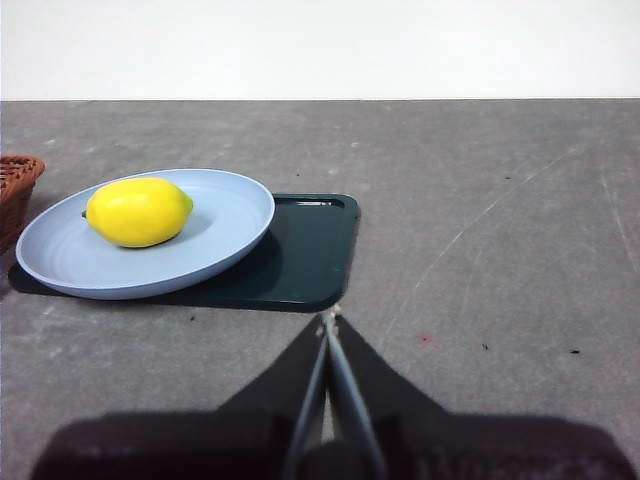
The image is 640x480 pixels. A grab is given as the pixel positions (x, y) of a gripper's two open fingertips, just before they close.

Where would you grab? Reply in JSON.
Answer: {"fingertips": [[82, 224], [197, 215]]}

